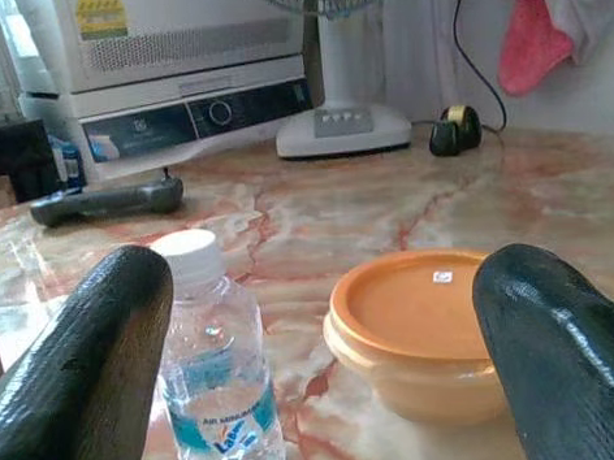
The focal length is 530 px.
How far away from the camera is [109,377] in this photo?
68mm

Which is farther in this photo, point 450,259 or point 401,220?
point 401,220

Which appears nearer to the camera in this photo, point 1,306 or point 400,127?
point 1,306

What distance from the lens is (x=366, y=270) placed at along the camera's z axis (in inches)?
13.69

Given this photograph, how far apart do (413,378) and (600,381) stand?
20.1 cm

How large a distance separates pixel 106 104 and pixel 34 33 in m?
0.219

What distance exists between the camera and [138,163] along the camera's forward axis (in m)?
1.081

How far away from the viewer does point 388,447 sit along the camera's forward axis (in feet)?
0.903

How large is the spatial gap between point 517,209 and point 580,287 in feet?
1.712

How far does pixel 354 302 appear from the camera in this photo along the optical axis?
32.0cm

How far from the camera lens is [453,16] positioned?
1.018m

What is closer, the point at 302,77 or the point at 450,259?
the point at 450,259

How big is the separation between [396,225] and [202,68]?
0.748 metres

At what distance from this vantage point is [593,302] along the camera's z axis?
7.7 cm

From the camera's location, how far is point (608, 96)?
897 mm

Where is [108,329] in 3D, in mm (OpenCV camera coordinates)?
(-28, 14, 74)

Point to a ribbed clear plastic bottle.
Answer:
(216, 383)

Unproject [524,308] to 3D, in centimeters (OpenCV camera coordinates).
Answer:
(3.5, 1.3, 8.4)
